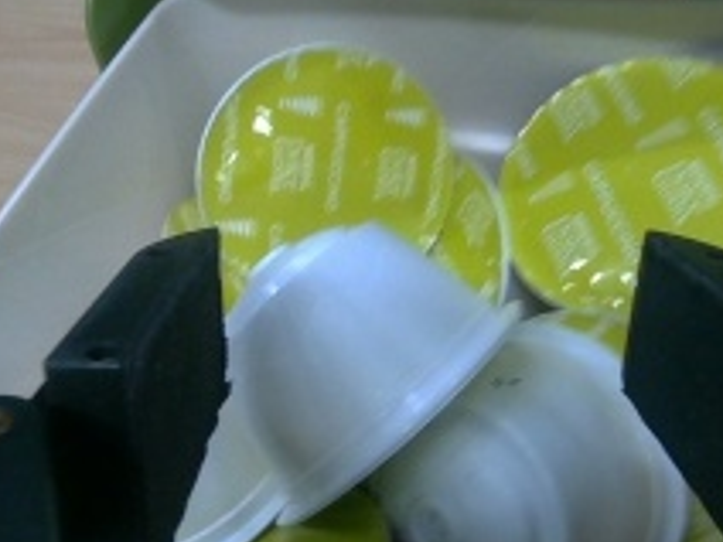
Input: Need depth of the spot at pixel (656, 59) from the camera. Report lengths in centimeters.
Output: 14.1 centimeters
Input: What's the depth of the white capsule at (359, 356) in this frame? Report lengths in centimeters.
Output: 10.6 centimeters
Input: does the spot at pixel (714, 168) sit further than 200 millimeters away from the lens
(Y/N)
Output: N
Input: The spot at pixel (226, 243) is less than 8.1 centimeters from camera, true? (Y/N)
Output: N
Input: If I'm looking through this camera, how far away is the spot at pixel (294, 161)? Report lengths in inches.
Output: 5.8 inches
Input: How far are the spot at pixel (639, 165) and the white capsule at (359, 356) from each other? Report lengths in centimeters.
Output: 6.6 centimeters
